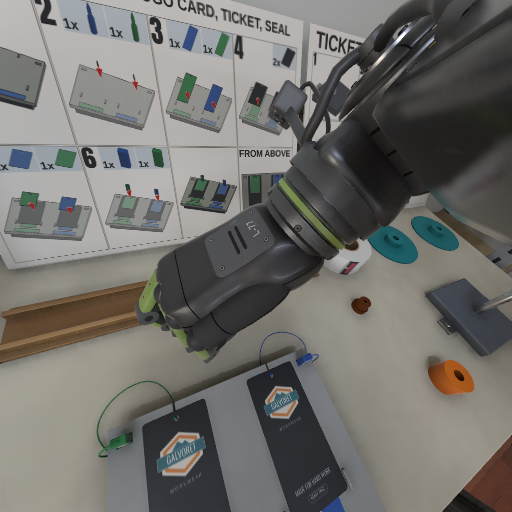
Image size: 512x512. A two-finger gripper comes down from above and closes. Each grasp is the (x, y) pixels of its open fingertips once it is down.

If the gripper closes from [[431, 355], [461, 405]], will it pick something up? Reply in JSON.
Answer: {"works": true}

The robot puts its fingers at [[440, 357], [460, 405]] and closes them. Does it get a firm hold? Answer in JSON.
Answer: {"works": true}

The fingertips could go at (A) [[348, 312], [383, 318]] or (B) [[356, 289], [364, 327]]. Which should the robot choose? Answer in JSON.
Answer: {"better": "B", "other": "slips"}

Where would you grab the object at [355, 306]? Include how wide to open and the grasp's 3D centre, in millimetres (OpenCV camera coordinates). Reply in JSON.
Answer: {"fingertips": [[348, 295], [370, 318]], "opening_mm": 45, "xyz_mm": [162, 80, 336]}

